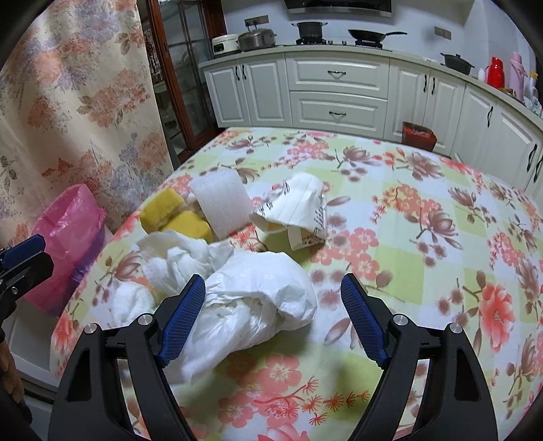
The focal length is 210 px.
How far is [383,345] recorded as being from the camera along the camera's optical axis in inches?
2.41

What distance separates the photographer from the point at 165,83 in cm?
134.0

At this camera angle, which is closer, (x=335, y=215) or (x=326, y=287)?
(x=326, y=287)

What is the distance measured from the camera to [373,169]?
0.28 metres

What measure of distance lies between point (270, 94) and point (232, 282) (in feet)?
5.47

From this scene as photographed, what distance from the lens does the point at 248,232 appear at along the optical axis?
0.23 meters

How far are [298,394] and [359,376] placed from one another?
47mm

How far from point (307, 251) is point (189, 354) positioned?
0.469ft

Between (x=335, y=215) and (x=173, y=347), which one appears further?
(x=335, y=215)

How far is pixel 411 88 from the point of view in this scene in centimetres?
93.8

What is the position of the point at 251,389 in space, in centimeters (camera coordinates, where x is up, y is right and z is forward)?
(-12.5, -1.6, 12.1)

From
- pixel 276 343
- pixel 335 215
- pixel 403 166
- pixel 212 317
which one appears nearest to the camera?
pixel 212 317

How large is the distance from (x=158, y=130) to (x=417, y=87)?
1.50m

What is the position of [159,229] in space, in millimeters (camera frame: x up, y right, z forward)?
(-5, -122, 202)

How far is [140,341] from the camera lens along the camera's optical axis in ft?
0.18

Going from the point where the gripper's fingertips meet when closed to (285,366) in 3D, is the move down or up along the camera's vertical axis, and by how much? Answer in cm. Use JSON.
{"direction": "down", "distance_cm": 7.1}

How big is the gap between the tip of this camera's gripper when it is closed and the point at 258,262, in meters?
0.02

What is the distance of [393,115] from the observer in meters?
1.15

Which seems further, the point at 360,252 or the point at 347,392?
the point at 360,252

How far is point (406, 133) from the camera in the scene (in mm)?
1048

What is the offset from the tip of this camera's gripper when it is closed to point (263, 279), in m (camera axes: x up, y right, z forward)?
(0.003, -0.007, -0.006)

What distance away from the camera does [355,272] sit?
0.18 m

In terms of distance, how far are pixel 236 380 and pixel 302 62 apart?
1.62 metres

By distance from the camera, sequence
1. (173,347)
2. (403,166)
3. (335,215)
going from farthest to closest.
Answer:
1. (403,166)
2. (335,215)
3. (173,347)

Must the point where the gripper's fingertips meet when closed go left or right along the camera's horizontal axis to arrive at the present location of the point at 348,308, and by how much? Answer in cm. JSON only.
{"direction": "right", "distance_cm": 4.0}

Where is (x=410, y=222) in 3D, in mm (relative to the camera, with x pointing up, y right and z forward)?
(2, 158, 204)

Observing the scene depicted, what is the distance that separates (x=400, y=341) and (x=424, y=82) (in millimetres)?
1578
